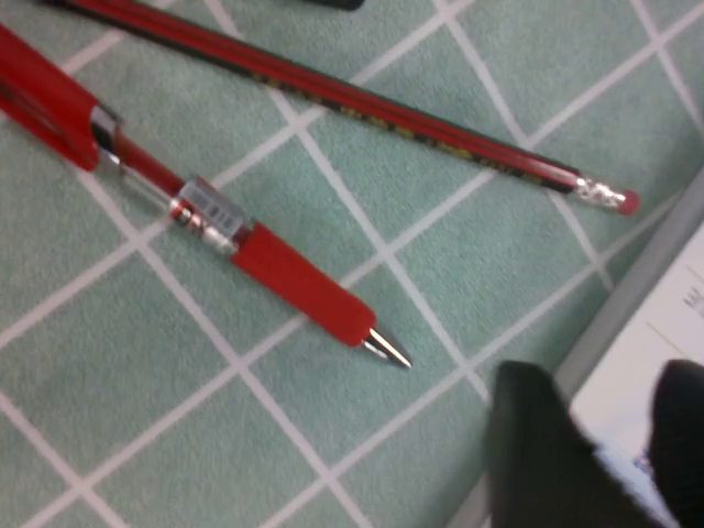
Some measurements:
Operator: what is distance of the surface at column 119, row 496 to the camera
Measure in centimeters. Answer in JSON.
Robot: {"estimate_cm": 16.2}
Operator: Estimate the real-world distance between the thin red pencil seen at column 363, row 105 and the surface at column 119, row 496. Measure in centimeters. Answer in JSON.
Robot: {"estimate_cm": 11.2}
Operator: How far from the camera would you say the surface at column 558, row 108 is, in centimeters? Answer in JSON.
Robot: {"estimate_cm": 17.8}
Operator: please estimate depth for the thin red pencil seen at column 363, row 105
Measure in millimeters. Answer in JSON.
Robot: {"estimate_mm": 162}
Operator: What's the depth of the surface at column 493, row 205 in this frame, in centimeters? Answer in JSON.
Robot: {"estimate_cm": 17.7}
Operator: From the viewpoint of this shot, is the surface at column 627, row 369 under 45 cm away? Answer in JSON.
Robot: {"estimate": true}
